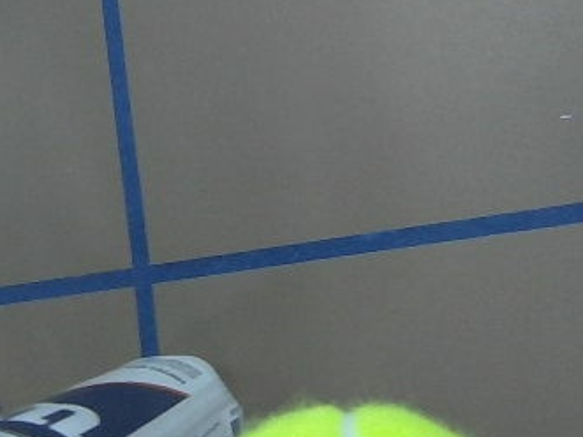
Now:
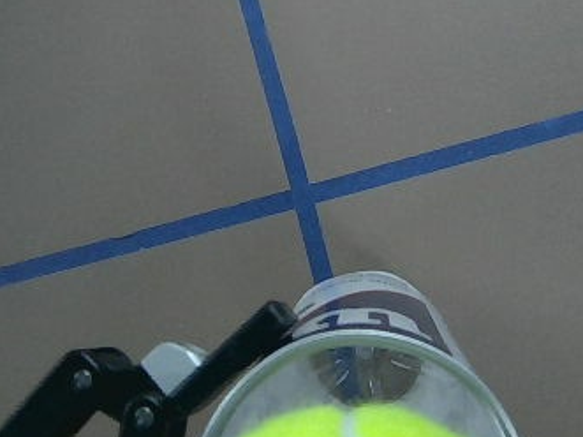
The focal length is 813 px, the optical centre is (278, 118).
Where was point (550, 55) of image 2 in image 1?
[380, 173]
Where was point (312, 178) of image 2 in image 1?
[153, 260]
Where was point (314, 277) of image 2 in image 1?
[141, 352]
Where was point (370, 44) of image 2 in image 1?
[222, 141]
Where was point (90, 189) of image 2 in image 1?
out of view
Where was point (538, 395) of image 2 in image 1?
out of view
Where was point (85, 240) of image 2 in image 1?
out of view
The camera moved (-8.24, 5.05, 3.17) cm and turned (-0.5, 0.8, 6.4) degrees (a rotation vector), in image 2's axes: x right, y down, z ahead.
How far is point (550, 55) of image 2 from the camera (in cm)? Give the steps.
Same point in image 1: (380, 173)
Lens distortion: small
Without the rotation = (380, 173) rotated by (0.5, -0.8, -6.4) degrees = (374, 155)
Disparity in x = 374 - 550 = -176 px
Pixels from centre = 374 - 278 = 96 px
Depth = (focal length * move right - pixels from centre * move ahead) / disparity = (813 * (-8.24) - 96 * 3.17) / (-176) = (-6699.12 - 304.32) / (-176) = -7003.44 / (-176) = 39.8 cm
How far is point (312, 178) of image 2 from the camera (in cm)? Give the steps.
Same point in image 1: (153, 260)
Lens distortion: small
Without the rotation = (153, 260) rotated by (0.5, -0.8, -6.4) degrees = (158, 267)
Disparity in x = 158 - 312 = -154 px
Pixels from centre = 158 - 278 = -120 px
Depth = (focal length * move right - pixels from centre * move ahead) / disparity = (813 * (-8.24) - (-120) * 3.17) / (-154) = (-6699.12 - (-380.4)) / (-154) = -6318.72 / (-154) = 41.0 cm
